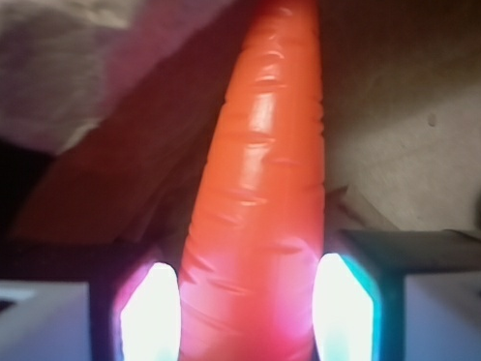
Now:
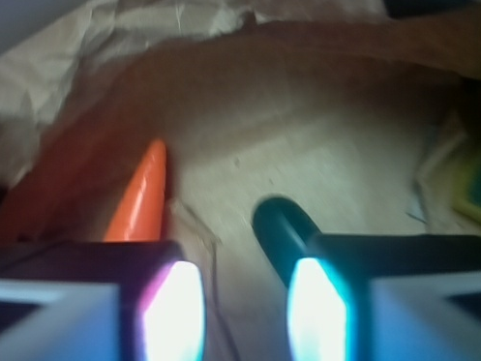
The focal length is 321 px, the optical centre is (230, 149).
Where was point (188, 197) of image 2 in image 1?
[355, 182]
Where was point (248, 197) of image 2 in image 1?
[459, 175]
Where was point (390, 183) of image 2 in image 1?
out of view
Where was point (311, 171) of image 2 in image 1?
out of view
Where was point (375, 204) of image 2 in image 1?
out of view
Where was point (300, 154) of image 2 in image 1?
out of view
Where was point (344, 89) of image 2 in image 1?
out of view
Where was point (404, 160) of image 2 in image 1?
out of view
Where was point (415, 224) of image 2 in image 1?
out of view
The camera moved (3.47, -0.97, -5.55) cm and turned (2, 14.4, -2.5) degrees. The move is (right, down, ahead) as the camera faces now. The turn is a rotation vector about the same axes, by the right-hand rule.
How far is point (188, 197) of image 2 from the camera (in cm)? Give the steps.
In image 1: (355, 182)
Lens distortion: small
Without the rotation = (355, 182) rotated by (-2, -14.4, 2.5) degrees = (267, 194)
Parallax in x = 267 − 188 = 79 px
Pixels from centre = 267 − 230 = 37 px
Depth = (focal length × move right − pixels from centre × move ahead) ÷ parallax = (321 × 3.47 − 37 × (-5.55)) ÷ 79 = (1113.87 − (-205.35)) ÷ 79 = 1319.22 ÷ 79 = 16.7 cm
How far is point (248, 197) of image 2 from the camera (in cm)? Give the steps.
In image 1: (459, 175)
Lens distortion: too large to triangulate
Estimated depth ≈ 16.0 cm
